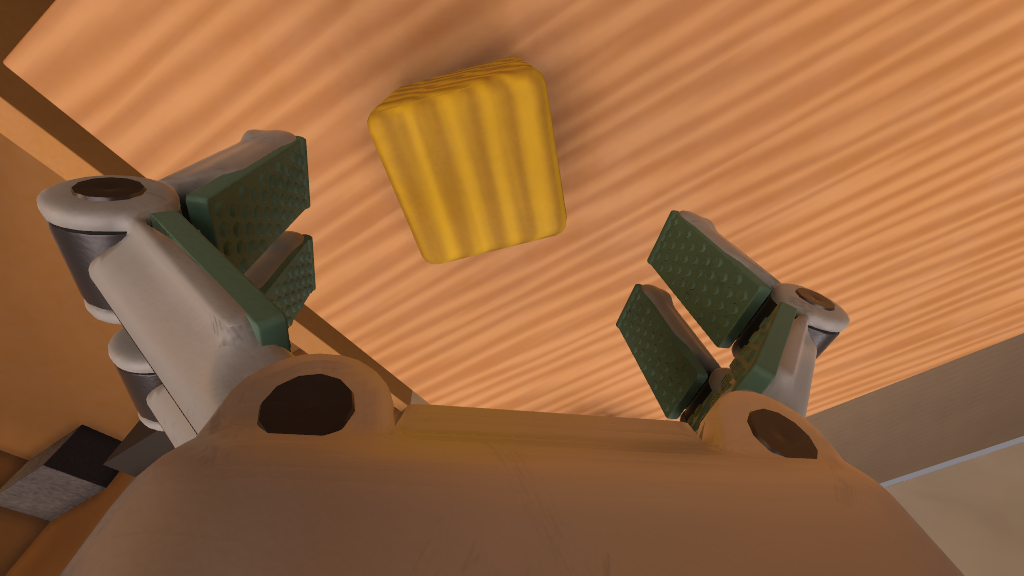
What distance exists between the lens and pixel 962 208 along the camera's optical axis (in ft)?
1.009

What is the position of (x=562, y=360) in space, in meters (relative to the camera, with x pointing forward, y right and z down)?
(0.364, 0.048, 0.070)

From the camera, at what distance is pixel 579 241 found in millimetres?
292

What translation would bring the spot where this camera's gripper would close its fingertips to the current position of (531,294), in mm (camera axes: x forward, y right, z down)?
(188, 23, 19)

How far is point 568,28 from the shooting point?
8.38 inches

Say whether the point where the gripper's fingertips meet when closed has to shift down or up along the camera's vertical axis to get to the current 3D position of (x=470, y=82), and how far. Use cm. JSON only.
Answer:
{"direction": "up", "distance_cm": 7.3}

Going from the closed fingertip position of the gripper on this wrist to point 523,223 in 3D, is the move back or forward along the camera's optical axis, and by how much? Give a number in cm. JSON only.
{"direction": "forward", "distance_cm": 6.2}

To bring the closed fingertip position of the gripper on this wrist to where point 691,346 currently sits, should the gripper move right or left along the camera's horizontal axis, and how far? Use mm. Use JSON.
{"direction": "right", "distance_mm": 62}

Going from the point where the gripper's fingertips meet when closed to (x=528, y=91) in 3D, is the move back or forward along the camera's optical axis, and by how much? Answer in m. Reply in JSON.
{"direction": "forward", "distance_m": 0.029}

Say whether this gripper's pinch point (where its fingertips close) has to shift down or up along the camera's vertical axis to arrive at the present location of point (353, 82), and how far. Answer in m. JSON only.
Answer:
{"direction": "up", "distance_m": 0.105}

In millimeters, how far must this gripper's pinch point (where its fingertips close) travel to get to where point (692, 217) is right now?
65

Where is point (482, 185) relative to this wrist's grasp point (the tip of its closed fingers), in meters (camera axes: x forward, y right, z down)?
(0.049, -0.007, -0.035)

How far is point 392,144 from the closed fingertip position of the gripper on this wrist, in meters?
0.075

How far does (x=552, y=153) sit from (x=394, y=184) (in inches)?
2.92

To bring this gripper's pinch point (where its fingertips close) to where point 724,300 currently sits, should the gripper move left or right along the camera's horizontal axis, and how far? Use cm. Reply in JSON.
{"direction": "right", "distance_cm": 6.3}

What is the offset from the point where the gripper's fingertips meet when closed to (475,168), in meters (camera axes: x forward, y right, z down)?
(0.045, -0.010, -0.041)

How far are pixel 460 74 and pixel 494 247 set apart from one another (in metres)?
0.089

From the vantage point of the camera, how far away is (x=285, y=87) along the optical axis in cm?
21.6

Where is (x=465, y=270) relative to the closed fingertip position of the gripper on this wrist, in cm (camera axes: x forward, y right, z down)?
(16.9, -2.9, 0.0)

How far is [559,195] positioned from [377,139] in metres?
0.086
